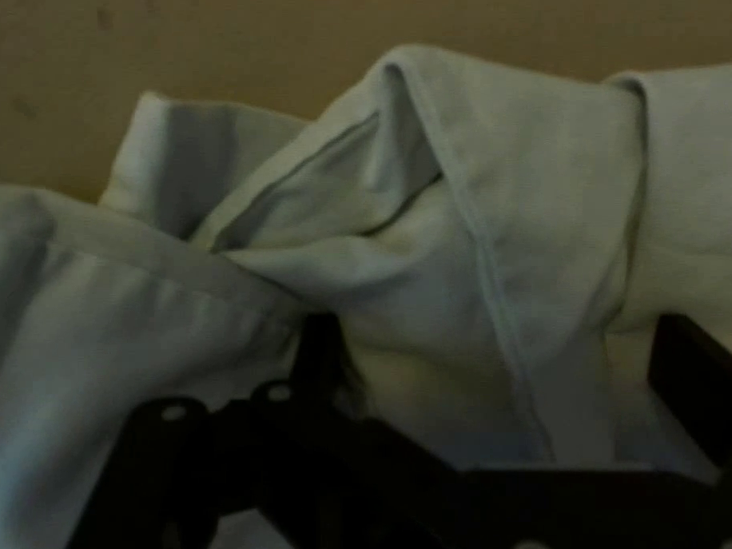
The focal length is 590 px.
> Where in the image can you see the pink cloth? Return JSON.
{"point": null}
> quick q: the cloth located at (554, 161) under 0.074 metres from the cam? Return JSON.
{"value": false}
